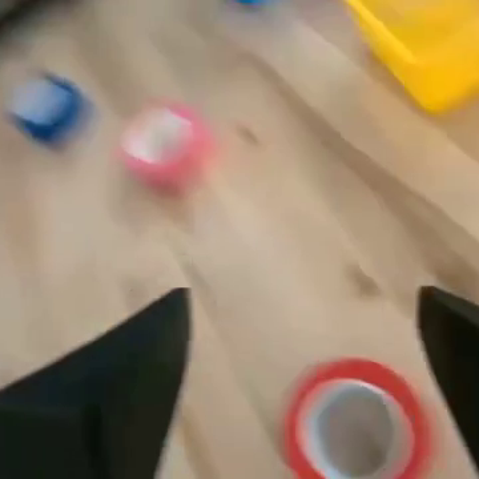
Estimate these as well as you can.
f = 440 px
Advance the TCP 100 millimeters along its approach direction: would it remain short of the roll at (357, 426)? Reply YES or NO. NO
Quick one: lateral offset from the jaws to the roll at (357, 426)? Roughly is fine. About 1 inch right, I think.
